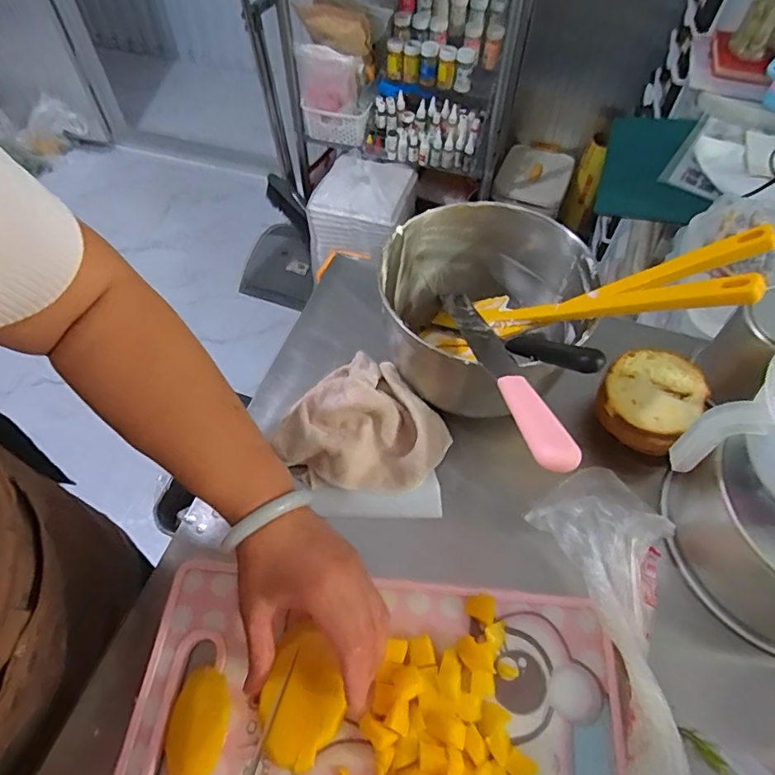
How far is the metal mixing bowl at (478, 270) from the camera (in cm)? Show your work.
Edges: (378, 285), (598, 285)
True size ≈ 21.8 cm
Size in the image = 598 − 378 = 220 px
Focal length ≈ 520 px
Depth = focal length × true size ÷ size in the image = 520 × 21.8 ÷ 220 = 51.5 cm
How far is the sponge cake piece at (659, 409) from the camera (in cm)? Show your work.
Edges: (687, 359), (618, 442)
True size ≈ 10.6 cm
Size in the image = √((687 − 618)² + (442 − 359)²) = 108 px
Depth = focal length × true size ÷ size in the image = 520 × 10.6 ÷ 108 = 51.0 cm
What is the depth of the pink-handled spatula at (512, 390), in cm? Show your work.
Edges: (444, 297), (572, 471)
True size ≈ 18.6 cm
Size in the image = √((572 − 444)² + (471 − 297)²) = 216 px
Depth = focal length × true size ÷ size in the image = 520 × 18.6 ÷ 216 = 44.8 cm
